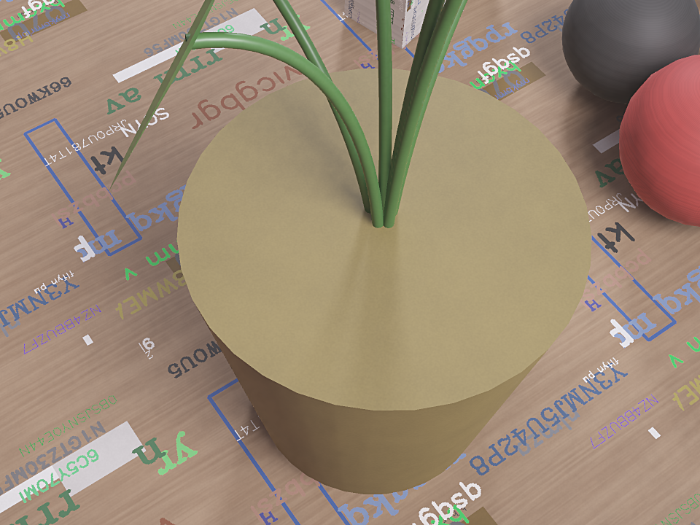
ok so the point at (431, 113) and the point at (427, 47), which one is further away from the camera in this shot point at (431, 113)
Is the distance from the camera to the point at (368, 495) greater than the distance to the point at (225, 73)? no
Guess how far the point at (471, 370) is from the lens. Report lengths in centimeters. 33.3
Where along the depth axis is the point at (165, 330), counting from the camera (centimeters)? 47.9
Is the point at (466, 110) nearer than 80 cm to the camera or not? yes
